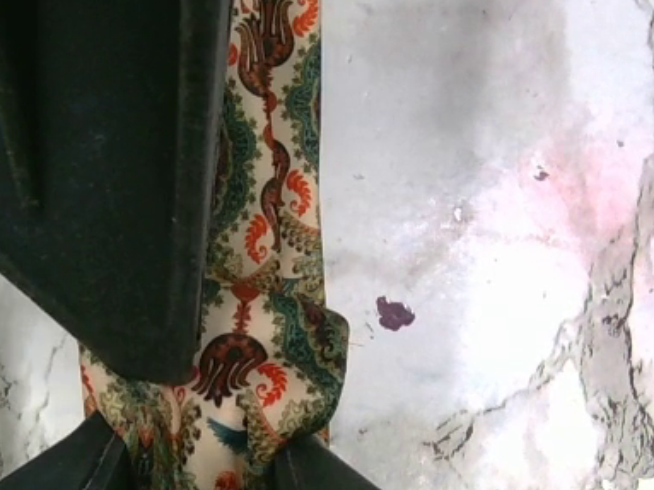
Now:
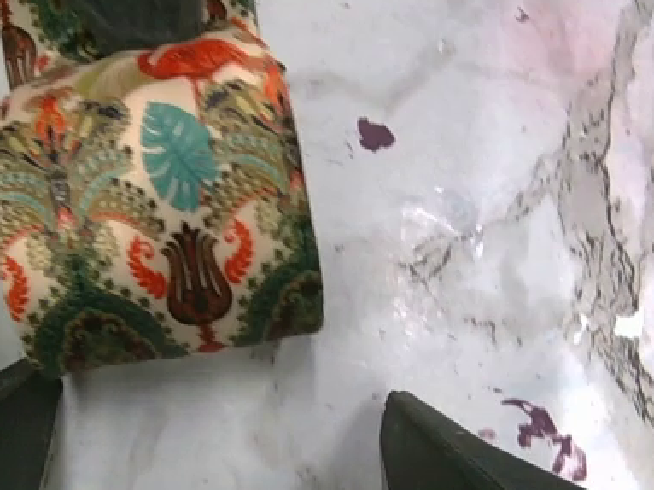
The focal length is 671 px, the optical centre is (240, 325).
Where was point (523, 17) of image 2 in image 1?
[542, 175]
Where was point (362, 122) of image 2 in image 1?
[381, 301]
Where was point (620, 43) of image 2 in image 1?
[643, 195]
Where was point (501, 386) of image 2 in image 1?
out of view
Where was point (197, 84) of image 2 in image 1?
moved
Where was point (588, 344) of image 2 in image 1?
out of view
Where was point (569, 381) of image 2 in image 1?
out of view
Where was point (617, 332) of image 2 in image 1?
out of view
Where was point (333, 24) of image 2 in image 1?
[348, 199]
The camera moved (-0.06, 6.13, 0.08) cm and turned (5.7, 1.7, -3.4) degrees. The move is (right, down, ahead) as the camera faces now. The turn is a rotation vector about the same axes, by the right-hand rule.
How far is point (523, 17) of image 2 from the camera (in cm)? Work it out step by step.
In image 1: (542, 175)
Lens distortion: small
With the camera's turn undone = (542, 175) rotated by (-5.7, -1.7, 3.4) degrees = (520, 262)
Parallax in y = 262 − 17 = 245 px
Pixels from centre = 262 − 325 = -63 px
Depth = (focal length × move down − pixels from centre × move ahead) / parallax = (671 × 6.13 − (-63) × 0.08) / 245 = (4113.23 − (-5.04)) / 245 = 4118.27 / 245 = 16.8 cm
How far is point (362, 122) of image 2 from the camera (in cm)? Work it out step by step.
In image 1: (381, 301)
Lens distortion: small
With the camera's turn undone = (381, 301) rotated by (-5.7, -1.7, 3.4) degrees = (360, 376)
Parallax in y = 376 − 122 = 254 px
Pixels from centre = 376 − 325 = 51 px
Depth = (focal length × move down − pixels from centre × move ahead) / parallax = (671 × 6.13 − 51 × 0.08) / 254 = (4113.23 − 4.08) / 254 = 4109.15 / 254 = 16.2 cm
